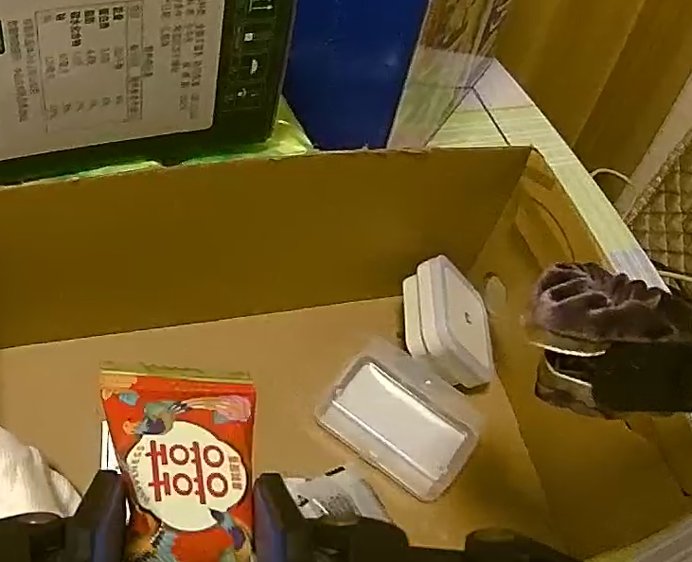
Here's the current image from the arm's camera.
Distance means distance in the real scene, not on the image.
**Question:** Pixel column 234, row 457 from pixel column 267, row 310, distance? Roughly is fine.
**Answer:** 27 centimeters

**Question:** What's the range from the camera to pixel column 352, row 290? Roughly is fine.
**Answer:** 44 centimeters

**Question:** Now find how far pixel column 199, row 77 is from pixel column 640, row 517. Roughly is fine.
**Answer:** 31 centimeters

**Question:** Give me the range from the camera to pixel column 618, row 73. Roughly is fine.
**Answer:** 88 centimeters

**Question:** Distance between pixel column 352, row 290 and pixel column 618, row 73 please
Roughly is fine.
**Answer:** 64 centimeters

**Question:** what depth is pixel column 267, row 310 at
Roughly is fine.
**Answer:** 42 centimeters

